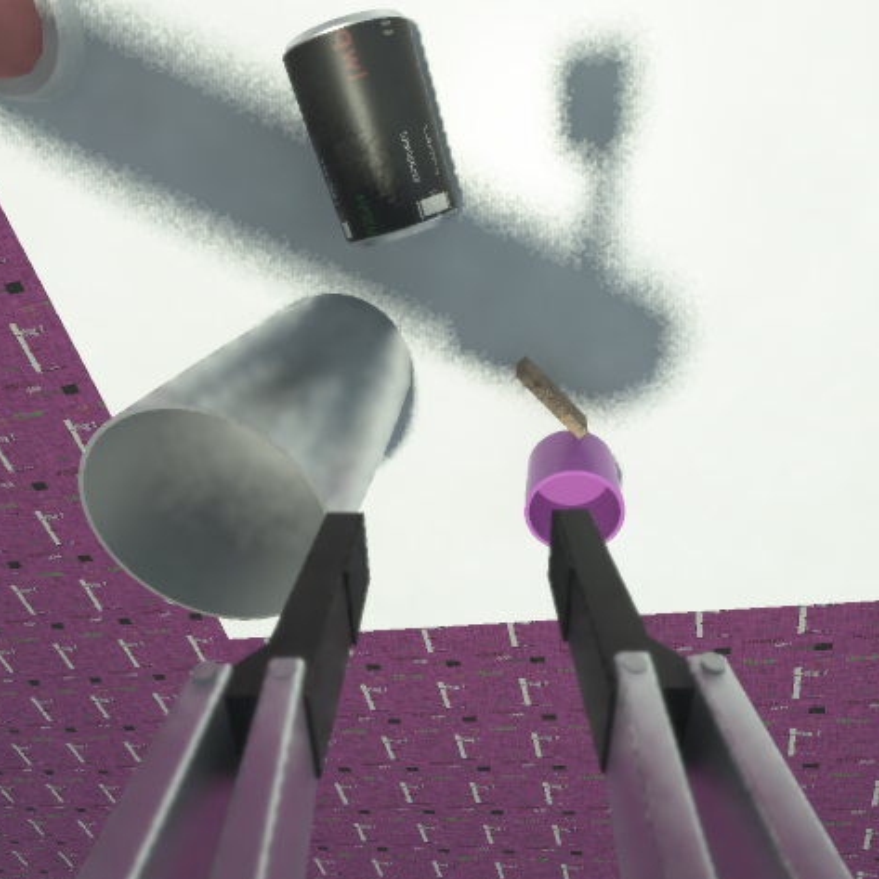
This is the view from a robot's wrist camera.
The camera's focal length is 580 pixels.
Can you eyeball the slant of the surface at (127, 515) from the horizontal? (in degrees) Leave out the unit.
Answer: 90
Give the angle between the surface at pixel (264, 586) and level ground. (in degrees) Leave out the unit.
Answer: 90
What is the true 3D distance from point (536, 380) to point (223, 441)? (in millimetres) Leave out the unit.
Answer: 221
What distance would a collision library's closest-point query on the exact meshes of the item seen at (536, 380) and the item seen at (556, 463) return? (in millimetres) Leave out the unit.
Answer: 5
